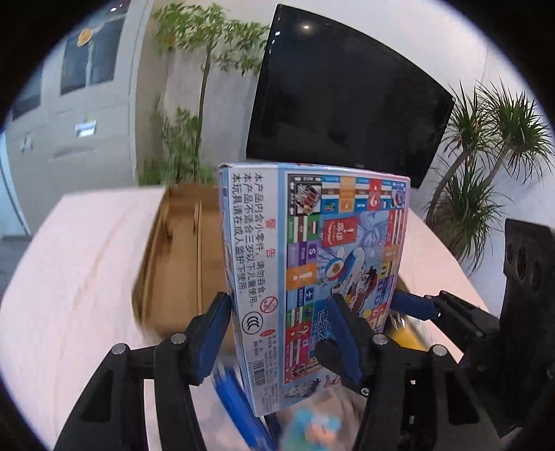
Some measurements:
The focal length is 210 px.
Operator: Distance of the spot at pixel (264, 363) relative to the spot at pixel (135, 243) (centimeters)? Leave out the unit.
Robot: 38.1
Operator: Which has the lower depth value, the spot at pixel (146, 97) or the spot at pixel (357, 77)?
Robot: spot at pixel (146, 97)
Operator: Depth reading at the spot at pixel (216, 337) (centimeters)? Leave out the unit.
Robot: 8.6
